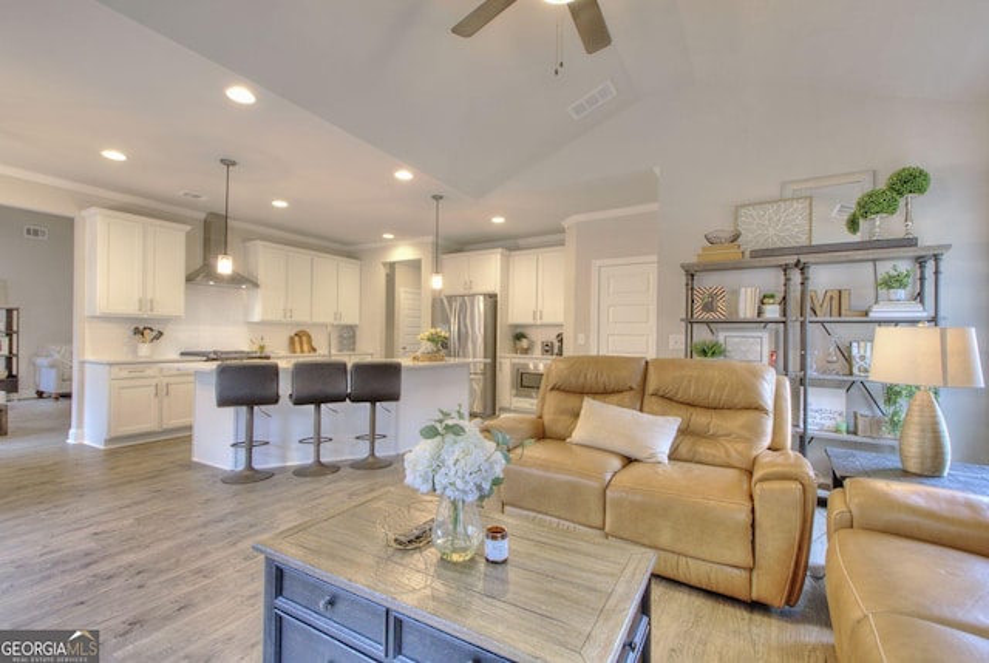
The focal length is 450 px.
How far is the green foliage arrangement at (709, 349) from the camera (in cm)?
347.0
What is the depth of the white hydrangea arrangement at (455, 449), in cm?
133.3
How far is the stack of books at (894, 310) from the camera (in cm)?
290.4
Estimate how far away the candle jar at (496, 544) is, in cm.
137.1
